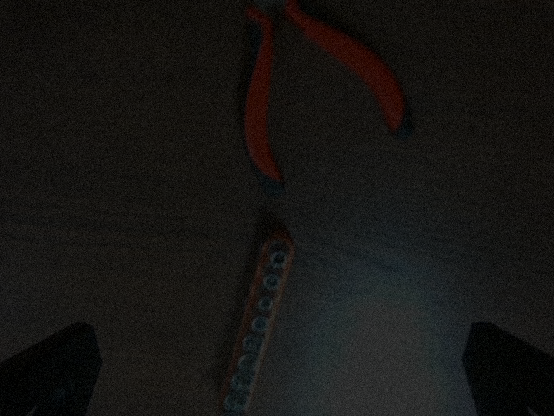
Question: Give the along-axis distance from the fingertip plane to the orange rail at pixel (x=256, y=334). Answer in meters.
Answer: around 0.084 m

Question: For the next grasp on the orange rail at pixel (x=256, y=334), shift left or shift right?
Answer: left

